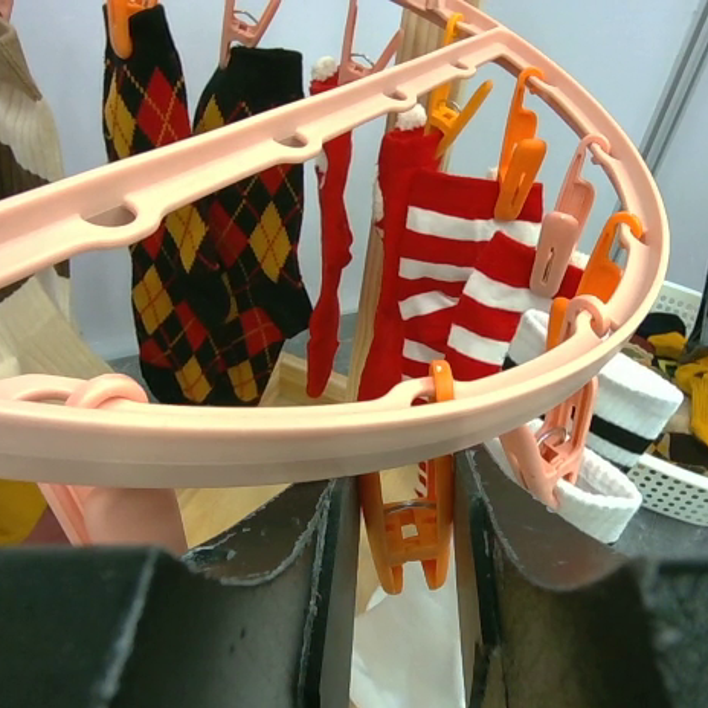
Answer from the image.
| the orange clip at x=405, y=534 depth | 13.9 centimeters. |
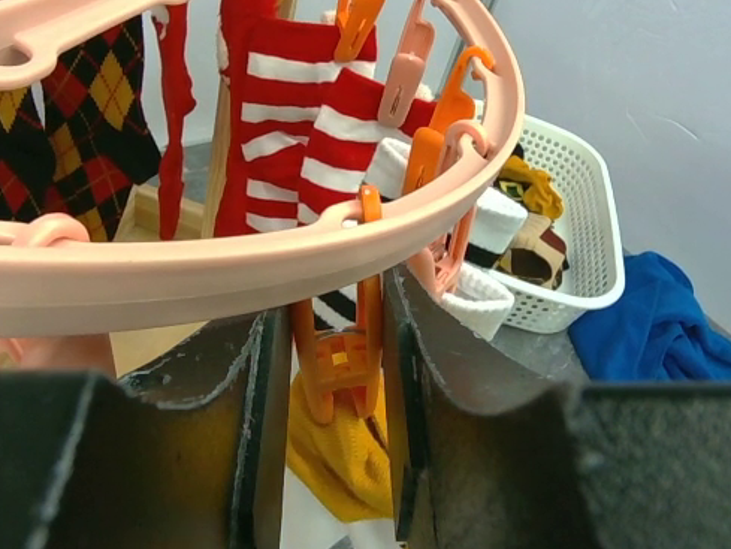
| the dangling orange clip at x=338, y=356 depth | 14.0 centimeters. |
